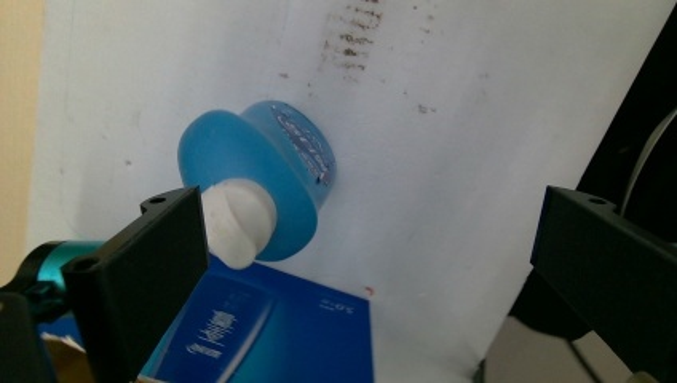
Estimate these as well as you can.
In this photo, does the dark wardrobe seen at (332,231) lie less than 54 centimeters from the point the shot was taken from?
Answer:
not found
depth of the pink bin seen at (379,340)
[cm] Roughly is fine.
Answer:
not in the image
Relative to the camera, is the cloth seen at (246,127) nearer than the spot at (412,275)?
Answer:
not in the image
